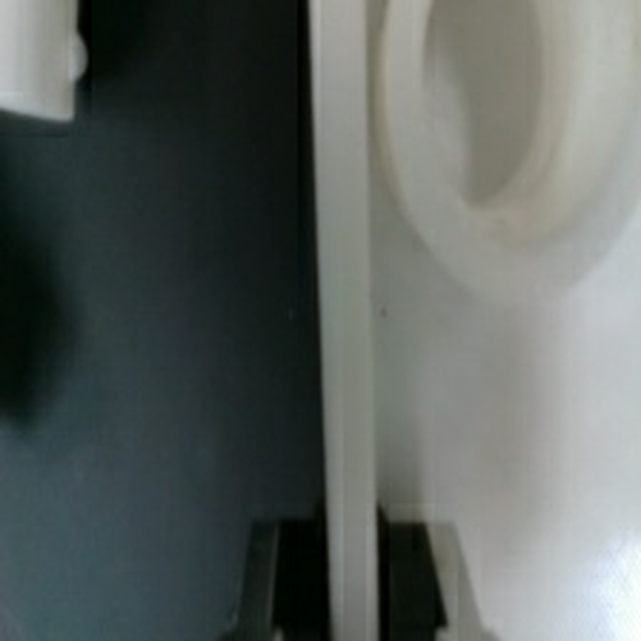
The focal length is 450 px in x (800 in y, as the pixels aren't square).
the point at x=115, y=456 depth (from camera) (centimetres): 11.2
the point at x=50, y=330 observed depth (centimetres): 11.1
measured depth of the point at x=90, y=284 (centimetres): 10.8
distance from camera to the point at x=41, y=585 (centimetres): 12.0
